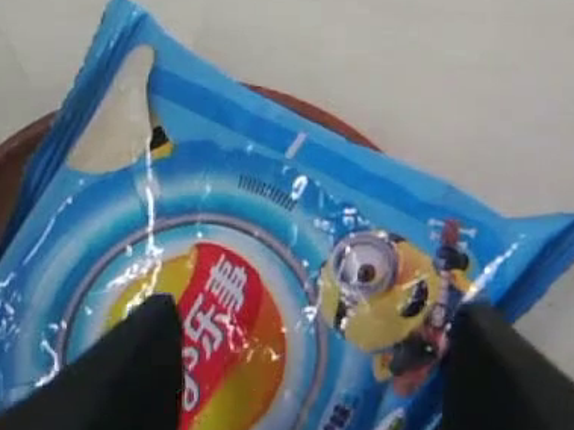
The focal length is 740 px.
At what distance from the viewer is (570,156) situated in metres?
0.204

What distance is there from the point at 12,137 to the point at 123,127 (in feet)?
0.147

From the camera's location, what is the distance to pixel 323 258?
0.506 feet

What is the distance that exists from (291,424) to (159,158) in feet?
0.206

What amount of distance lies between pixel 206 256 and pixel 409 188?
4.5 cm

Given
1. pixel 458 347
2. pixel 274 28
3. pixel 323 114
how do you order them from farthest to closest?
pixel 274 28
pixel 323 114
pixel 458 347

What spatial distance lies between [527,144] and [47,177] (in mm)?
127

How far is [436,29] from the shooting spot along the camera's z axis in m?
0.217

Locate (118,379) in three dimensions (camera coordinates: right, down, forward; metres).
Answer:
(-0.020, 0.019, 0.089)

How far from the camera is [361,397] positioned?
0.150 m

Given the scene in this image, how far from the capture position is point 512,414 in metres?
0.090

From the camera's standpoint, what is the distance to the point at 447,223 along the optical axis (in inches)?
5.98

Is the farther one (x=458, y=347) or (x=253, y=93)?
(x=253, y=93)

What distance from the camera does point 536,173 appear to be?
0.670ft

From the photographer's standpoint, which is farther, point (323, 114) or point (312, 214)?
point (323, 114)

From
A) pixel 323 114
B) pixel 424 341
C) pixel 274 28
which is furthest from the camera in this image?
pixel 274 28

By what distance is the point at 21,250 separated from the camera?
0.166 m

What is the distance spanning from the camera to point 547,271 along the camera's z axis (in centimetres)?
15.3

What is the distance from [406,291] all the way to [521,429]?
63 mm

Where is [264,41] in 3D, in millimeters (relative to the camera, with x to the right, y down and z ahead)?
(-7, -52, 221)

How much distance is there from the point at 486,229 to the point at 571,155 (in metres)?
0.067

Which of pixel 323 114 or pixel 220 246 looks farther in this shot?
pixel 323 114

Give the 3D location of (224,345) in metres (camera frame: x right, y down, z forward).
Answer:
(-0.013, 0.027, 0.157)
